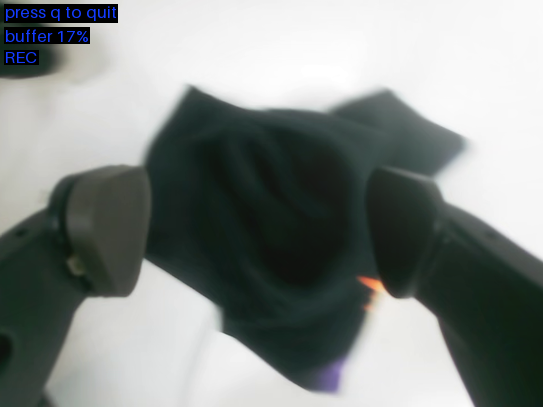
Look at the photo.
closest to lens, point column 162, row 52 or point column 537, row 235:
Point column 537, row 235.
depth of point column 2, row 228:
28.8 centimetres.
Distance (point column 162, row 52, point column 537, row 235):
38.2 centimetres.
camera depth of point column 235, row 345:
24.5 centimetres.
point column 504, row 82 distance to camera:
28.7 centimetres.
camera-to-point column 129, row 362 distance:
24.8 centimetres.
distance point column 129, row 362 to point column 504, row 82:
40.6 centimetres.
